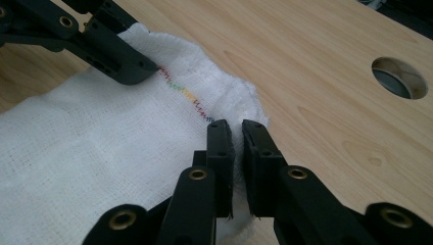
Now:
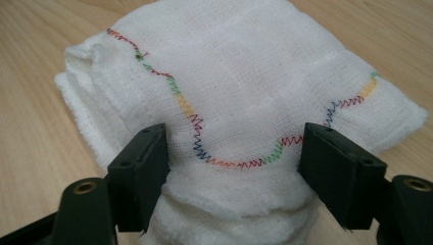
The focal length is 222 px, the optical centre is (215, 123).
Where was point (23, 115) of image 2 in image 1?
out of view
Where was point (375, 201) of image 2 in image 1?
on the gripper
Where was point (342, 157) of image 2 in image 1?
on the gripper
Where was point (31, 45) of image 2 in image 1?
out of view
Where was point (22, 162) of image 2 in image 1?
out of view
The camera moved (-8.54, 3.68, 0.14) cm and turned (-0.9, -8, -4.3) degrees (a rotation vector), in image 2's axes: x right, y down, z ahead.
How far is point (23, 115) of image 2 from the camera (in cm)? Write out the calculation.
Match in image 1: out of view, so can't triangulate
Depth by eye ≈ 12.2 cm
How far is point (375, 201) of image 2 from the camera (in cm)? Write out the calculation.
Match in image 1: it moves with the camera, so can't triangulate
Depth by eye ≈ 6.4 cm
